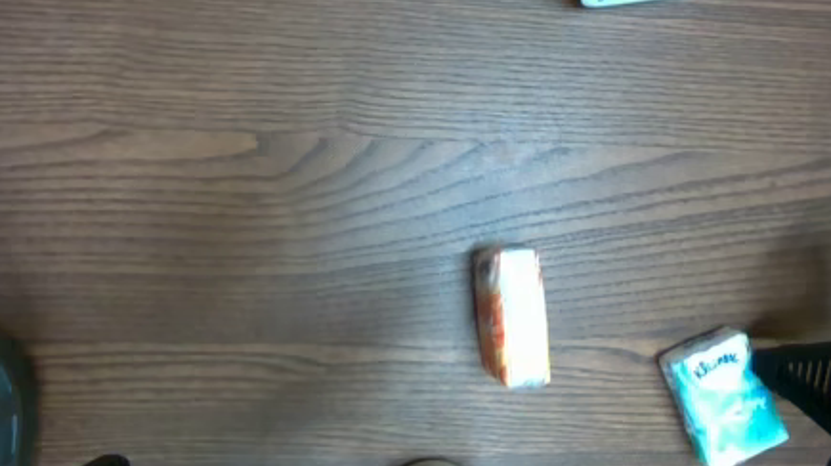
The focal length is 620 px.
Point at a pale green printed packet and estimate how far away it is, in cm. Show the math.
Location: (734, 424)
Endpoints: (697, 337), (748, 457)
Span in the image = sqrt((748 - 697)^2 + (457 - 337)^2) = 130 px
True span: about 7.9 cm
Distance = focal length * true span / span in the image = 620 * 7.9 / 130 = 37.7 cm
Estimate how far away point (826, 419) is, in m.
0.34
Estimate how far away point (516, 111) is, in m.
0.38
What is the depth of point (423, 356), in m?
0.38
